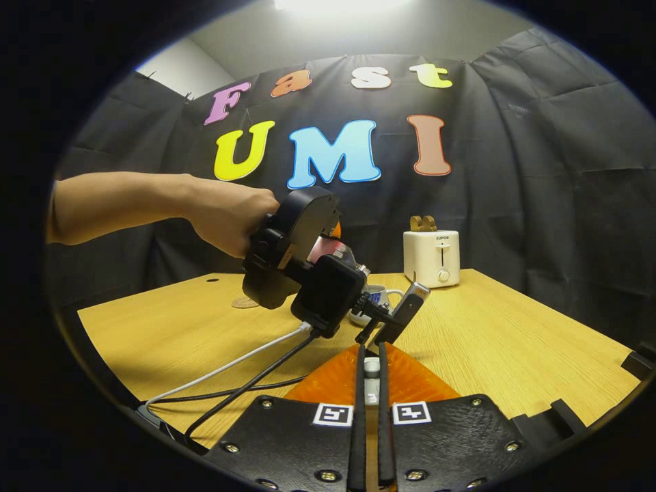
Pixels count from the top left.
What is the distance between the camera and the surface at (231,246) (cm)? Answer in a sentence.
In this image, the depth of the surface at (231,246) is roughly 18.5 cm.

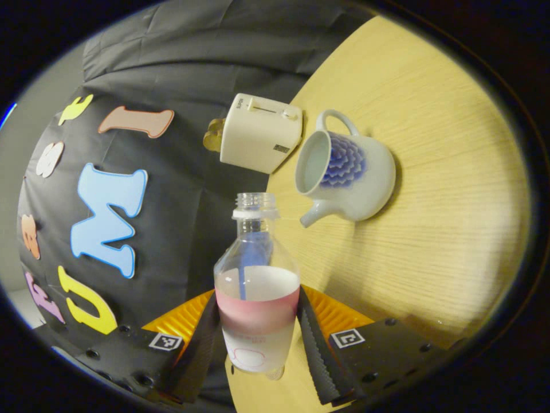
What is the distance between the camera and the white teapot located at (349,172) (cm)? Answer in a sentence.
In this image, the depth of the white teapot located at (349,172) is roughly 11.2 cm.

